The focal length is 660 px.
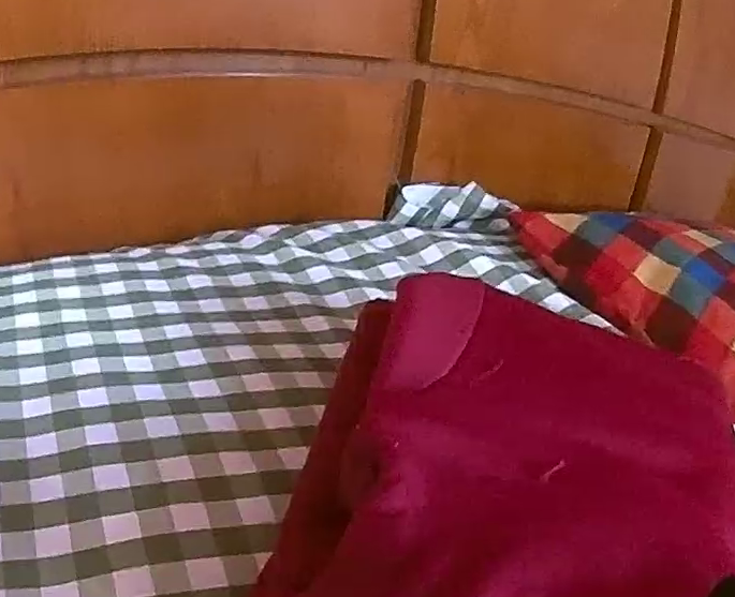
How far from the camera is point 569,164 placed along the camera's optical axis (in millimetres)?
745

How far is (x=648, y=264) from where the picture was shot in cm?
52.0

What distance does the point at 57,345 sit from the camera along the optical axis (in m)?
0.340

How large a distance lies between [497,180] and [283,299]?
0.361 metres

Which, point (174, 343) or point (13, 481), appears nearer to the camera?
point (13, 481)

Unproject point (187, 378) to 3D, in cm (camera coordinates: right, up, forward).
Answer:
(-9.4, -4.2, 33.3)

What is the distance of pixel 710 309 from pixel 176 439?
0.404 m

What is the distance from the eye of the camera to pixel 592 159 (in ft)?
2.498

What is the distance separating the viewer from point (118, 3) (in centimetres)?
43.3

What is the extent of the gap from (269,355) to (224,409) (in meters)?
0.058

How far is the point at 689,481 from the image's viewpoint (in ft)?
0.833

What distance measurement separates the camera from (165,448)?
28.3 cm

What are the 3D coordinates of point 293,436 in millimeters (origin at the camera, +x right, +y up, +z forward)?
(-35, -66, 311)

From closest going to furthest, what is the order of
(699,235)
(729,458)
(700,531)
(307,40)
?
(700,531)
(729,458)
(307,40)
(699,235)

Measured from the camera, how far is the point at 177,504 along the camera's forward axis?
0.843 feet

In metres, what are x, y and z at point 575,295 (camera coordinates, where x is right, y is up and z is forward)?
(0.168, 0.009, 0.515)

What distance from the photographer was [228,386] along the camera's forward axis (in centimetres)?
33.4

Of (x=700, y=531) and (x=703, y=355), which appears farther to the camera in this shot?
(x=703, y=355)

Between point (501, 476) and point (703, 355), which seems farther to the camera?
point (703, 355)

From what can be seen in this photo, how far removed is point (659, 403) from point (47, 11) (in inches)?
17.87

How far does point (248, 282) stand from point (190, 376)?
116 millimetres

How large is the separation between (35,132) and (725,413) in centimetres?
48.9

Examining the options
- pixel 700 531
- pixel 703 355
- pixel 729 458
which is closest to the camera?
pixel 700 531
